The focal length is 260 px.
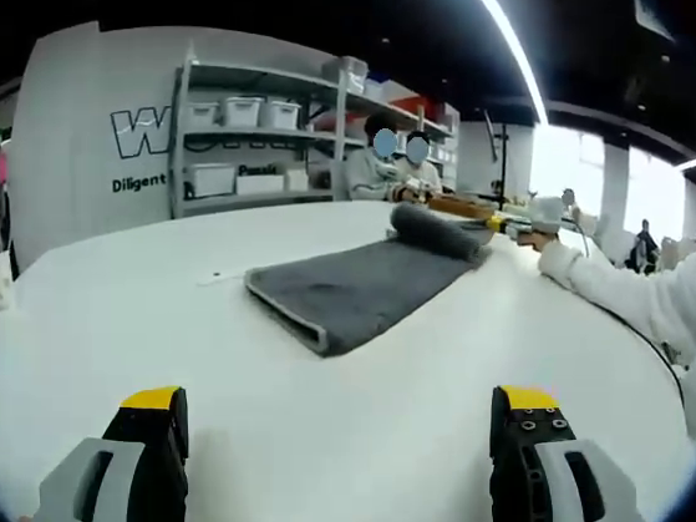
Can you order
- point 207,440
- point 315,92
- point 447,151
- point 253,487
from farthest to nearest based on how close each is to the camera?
point 447,151 > point 315,92 > point 207,440 > point 253,487

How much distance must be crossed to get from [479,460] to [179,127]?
2.10 meters

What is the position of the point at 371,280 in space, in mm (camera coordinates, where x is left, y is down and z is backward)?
(-28, 23, -312)

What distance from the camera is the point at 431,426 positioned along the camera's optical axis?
5.00 inches

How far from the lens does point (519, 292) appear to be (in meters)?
0.32

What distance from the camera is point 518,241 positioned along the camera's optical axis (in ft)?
1.54

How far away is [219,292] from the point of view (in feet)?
0.90

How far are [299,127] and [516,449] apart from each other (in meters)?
3.22

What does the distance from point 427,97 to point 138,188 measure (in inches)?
204.90

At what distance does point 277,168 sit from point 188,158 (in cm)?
100.3

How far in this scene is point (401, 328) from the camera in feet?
0.76

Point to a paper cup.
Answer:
(0,275)

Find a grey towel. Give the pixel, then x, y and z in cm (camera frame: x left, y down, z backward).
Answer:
[351, 292], at (-0.4, 3.3, -27.9)

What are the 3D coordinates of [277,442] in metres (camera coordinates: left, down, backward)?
(0.037, 0.096, -0.112)

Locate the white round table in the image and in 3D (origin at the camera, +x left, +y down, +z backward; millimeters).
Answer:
[245, 388], at (66, 82, -149)

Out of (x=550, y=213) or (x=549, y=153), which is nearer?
(x=550, y=213)

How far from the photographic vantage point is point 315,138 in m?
2.61

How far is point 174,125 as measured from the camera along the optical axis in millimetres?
1793

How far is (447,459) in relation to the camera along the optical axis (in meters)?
0.10
